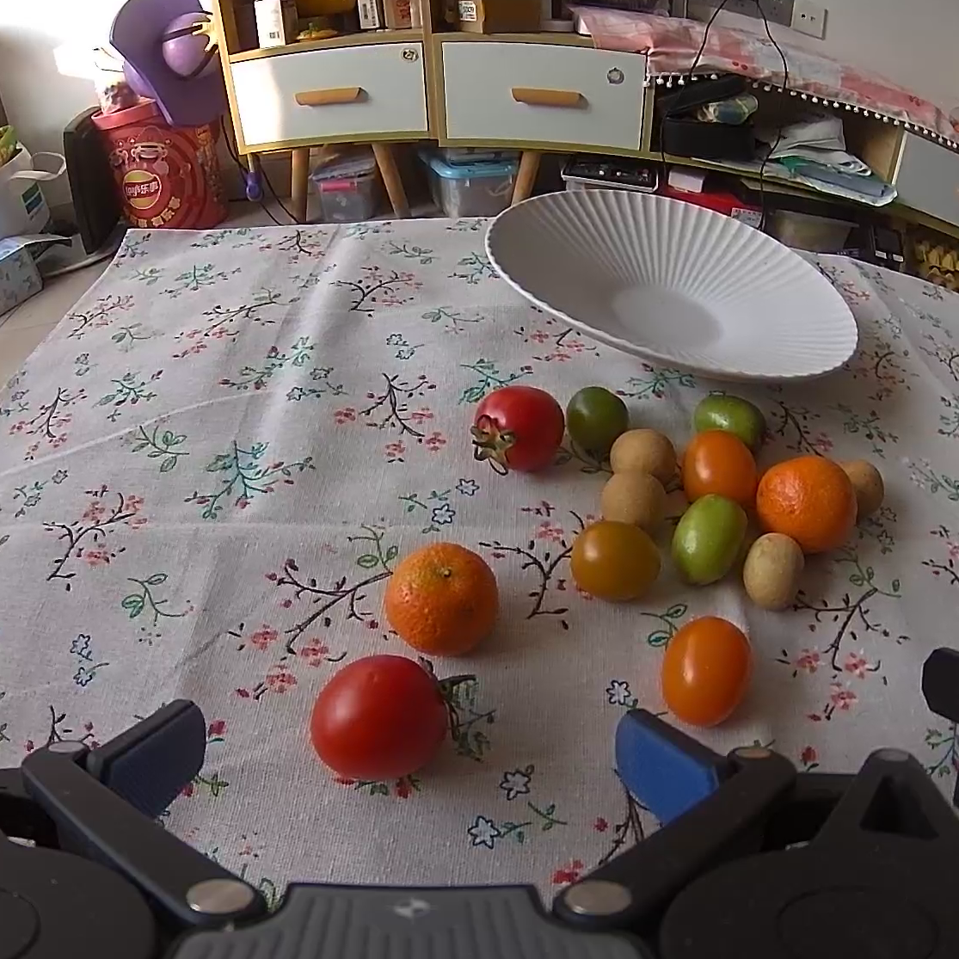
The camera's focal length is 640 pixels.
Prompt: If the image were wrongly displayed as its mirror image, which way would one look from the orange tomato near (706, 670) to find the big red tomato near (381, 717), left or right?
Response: right

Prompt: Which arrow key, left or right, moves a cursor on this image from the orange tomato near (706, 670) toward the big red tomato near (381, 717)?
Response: left

